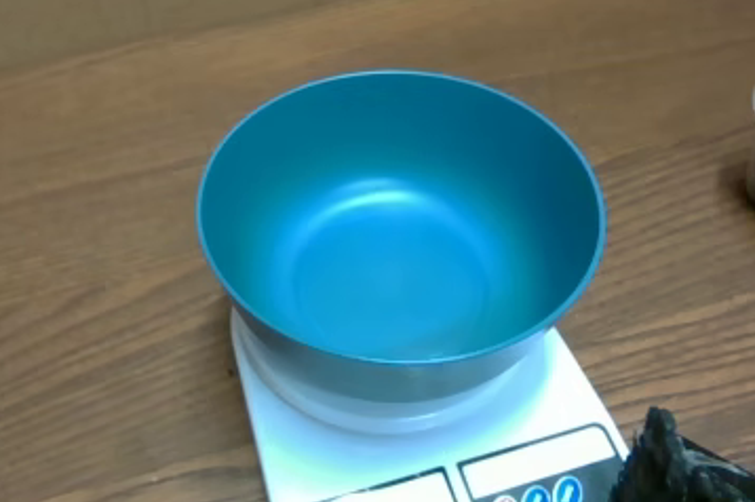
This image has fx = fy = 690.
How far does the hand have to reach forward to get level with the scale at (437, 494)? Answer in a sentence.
In the gripper's forward direction, the gap from the tips to the scale measures 0.133m.
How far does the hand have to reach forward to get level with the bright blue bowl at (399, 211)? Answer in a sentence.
In the gripper's forward direction, the gap from the tips to the bright blue bowl measures 0.258m.
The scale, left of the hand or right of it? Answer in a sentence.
Relative to the gripper, the scale is on the right.
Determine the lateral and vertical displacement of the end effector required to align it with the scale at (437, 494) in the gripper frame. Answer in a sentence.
In the end effector's frame, pointing the fingers straight at the scale at (437, 494) calls for a shift of 0.053m to the right and 0.154m down.
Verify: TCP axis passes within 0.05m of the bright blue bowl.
no
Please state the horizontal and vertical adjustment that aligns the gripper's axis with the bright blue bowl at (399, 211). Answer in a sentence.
The sideways and vertical offset from the gripper's axis to the bright blue bowl at (399, 211) is 0.048m to the right and 0.084m down.
